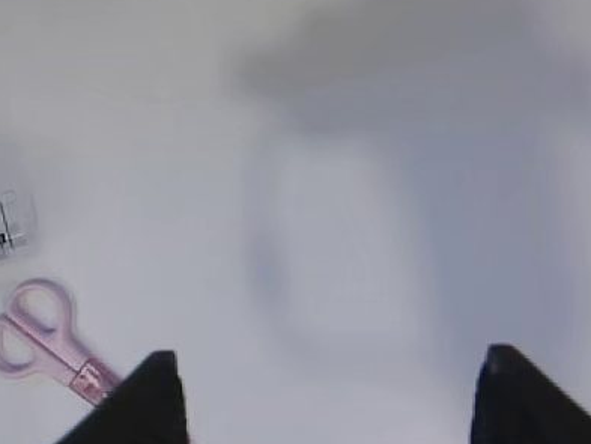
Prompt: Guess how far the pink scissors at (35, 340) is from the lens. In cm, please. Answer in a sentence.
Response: The camera's distance to the pink scissors at (35, 340) comes out to 39.9 cm.

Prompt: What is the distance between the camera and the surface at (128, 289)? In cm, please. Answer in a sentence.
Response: Along the camera's viewing axis, the surface at (128, 289) is 39.1 cm out.

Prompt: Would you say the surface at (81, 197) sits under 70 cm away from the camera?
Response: Yes

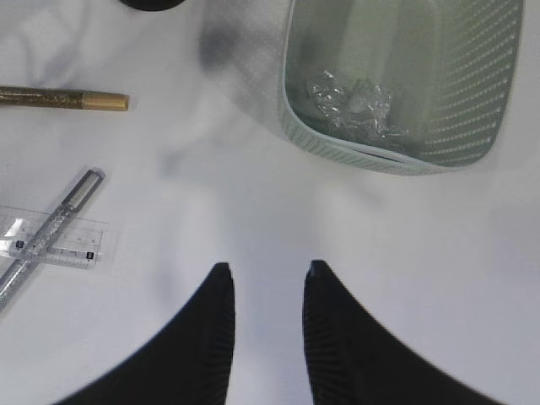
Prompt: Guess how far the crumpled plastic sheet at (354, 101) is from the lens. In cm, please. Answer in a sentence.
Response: The camera's distance to the crumpled plastic sheet at (354, 101) comes out to 31.6 cm.

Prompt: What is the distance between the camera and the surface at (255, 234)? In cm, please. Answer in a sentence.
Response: Along the camera's viewing axis, the surface at (255, 234) is 33.3 cm out.

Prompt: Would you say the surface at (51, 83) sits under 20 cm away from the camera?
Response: No

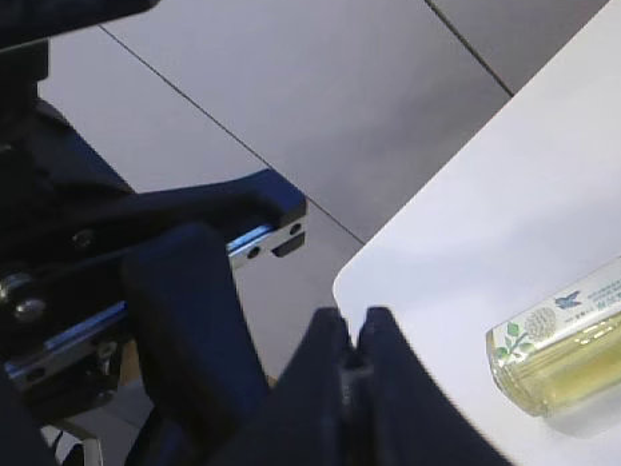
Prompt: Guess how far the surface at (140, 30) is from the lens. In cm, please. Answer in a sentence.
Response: The camera's distance to the surface at (140, 30) comes out to 120.3 cm.

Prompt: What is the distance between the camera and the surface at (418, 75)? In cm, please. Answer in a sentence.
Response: Along the camera's viewing axis, the surface at (418, 75) is 131.2 cm out.

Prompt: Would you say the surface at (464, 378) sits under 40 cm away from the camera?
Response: No

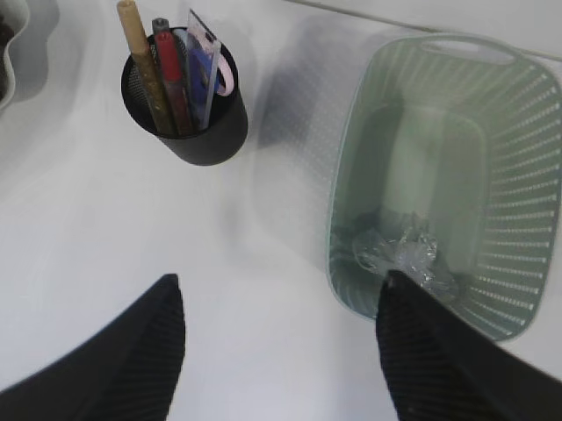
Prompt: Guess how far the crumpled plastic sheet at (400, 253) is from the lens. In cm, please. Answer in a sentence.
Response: The camera's distance to the crumpled plastic sheet at (400, 253) comes out to 35.1 cm.

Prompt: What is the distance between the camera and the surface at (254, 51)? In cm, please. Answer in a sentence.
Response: Along the camera's viewing axis, the surface at (254, 51) is 41.6 cm out.

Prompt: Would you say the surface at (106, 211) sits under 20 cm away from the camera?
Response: No

